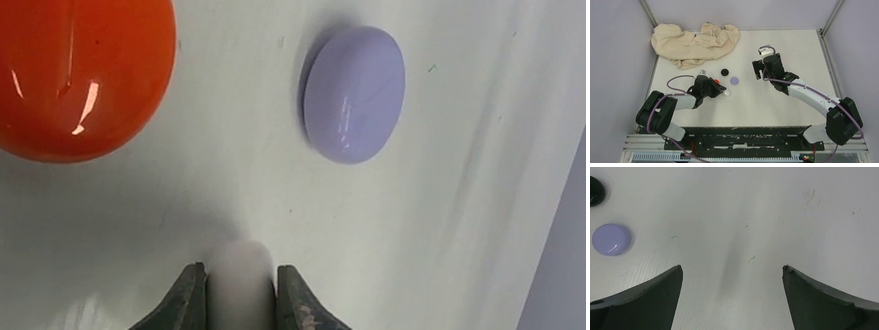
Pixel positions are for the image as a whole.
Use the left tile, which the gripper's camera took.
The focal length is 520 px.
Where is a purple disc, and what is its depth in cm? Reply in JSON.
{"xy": [355, 94], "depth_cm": 17.4}
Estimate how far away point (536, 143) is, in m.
0.468
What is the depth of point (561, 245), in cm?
69.7
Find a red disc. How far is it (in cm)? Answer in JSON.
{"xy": [49, 24], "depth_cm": 9.1}
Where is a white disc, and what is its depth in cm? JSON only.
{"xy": [242, 322], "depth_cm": 13.3}
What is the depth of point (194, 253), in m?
0.163
